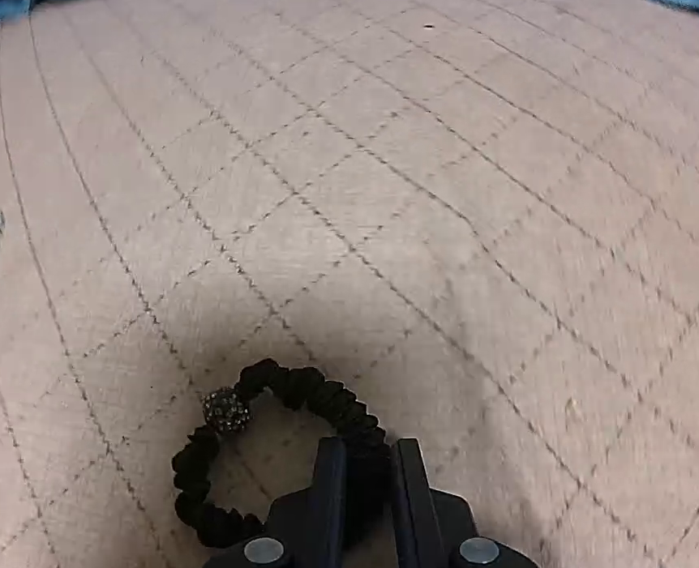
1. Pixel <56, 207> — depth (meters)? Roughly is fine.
0.20 m
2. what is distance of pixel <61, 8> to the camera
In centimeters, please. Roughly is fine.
35 cm
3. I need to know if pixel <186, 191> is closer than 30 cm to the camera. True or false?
True
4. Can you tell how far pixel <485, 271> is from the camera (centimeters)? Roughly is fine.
15 cm
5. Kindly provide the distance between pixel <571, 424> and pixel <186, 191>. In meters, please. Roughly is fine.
0.16 m
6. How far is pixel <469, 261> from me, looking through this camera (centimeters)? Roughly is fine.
16 cm
